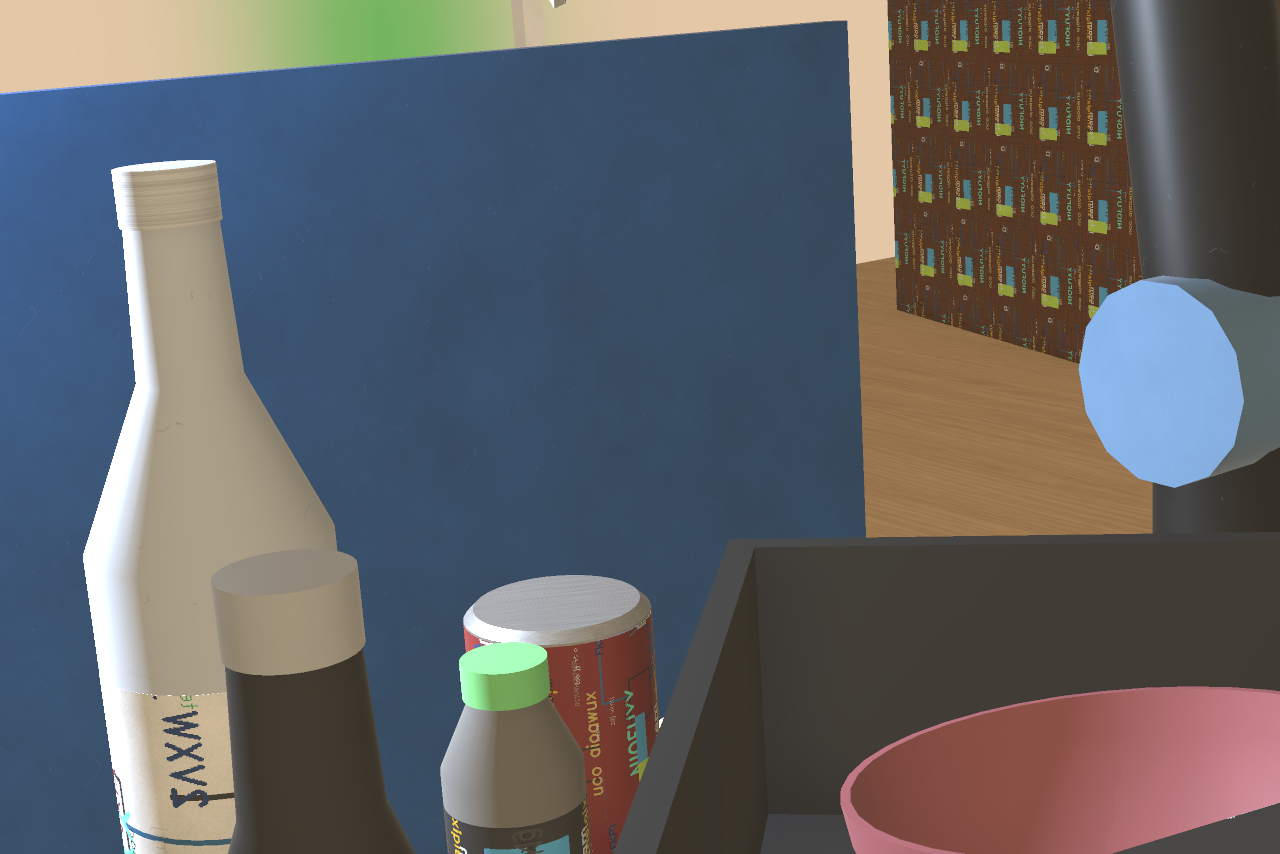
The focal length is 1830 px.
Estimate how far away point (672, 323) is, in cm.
114.1
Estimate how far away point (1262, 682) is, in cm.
72.0
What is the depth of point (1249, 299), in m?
0.735
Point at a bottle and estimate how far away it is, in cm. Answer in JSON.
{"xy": [182, 515], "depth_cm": 53.2}
